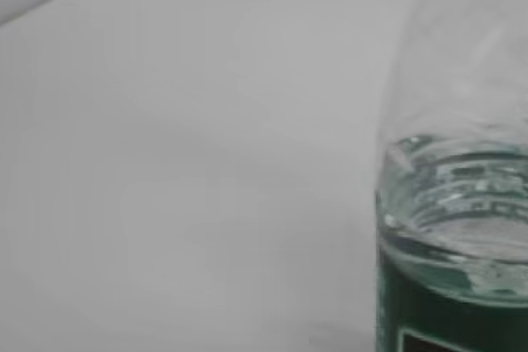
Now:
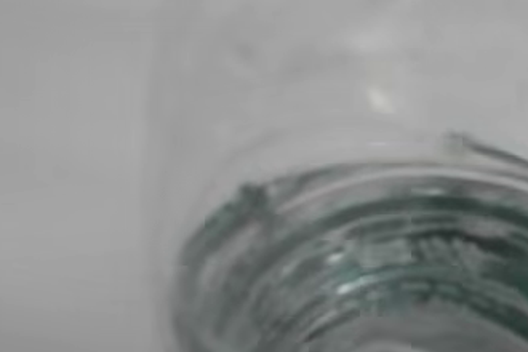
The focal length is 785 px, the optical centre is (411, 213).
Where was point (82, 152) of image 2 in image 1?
[277, 138]
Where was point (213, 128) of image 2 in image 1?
[363, 126]
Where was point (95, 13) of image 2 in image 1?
[268, 46]
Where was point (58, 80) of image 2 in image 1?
[251, 91]
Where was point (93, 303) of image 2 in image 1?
[302, 227]
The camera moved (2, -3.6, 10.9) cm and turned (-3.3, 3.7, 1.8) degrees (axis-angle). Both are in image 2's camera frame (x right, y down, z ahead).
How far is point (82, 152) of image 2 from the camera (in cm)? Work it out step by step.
Match in image 1: (277, 138)
Lens distortion: small
Corrected for the turn = (277, 138) rotated by (3.3, -3.7, -1.8) degrees = (220, 96)
Shift in x = 220 - 82 = 138 px
Pixels from centre = 220 - 411 = -191 px
Depth = (focal length * move right - pixels from centre * move ahead) / shift = (785 * 2 - (-191) * 10.9) / 138 = (1570 - (-2081.9)) / 138 = 3651.9 / 138 = 26.5 cm
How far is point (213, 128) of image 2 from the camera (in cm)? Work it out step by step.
Match in image 1: (363, 126)
Lens distortion: small
Corrected for the turn = (363, 126) rotated by (3.3, -3.7, -1.8) degrees = (308, 82)
Shift in x = 308 - 213 = 95 px
Pixels from centre = 308 - 411 = -103 px
Depth = (focal length * move right - pixels from centre * move ahead) / shift = (785 * 2 - (-103) * 10.9) / 95 = (1570 - (-1122.7)) / 95 = 2692.7 / 95 = 28.3 cm
